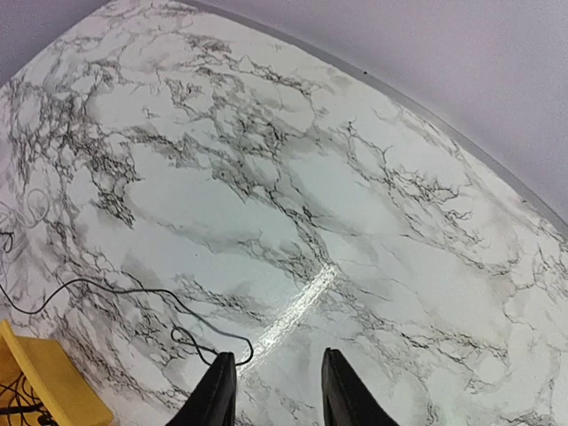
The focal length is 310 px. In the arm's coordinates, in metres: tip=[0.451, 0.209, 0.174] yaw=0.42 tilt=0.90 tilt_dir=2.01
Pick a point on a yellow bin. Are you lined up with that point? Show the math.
Yellow bin: pixel (72, 403)
Spot straight below the gripper: (283, 354)
Error right in the picture ≈ -0.174 m
Error up in the picture ≈ -0.058 m
Picture right, in the arm's axes = (cos(yaw), sin(yaw)) = (cos(0.42), sin(0.42)) = (0.913, 0.408)
Picture up, in the arm's axes = (-sin(yaw), cos(yaw)) = (-0.408, 0.913)
Move = error right × picture right + error up × picture up = -0.174 × (0.913, 0.408) + (-0.058) × (-0.408, 0.913) = (-0.135, -0.124) m
Goal = tip + move = (0.451, 0.209) + (-0.135, -0.124) = (0.316, 0.085) m
Length of the move = √((-0.135)² + (-0.124)²) = 0.183 m
Lined up (within 0.02 m)? 0.183 ≥ 0.02, so no
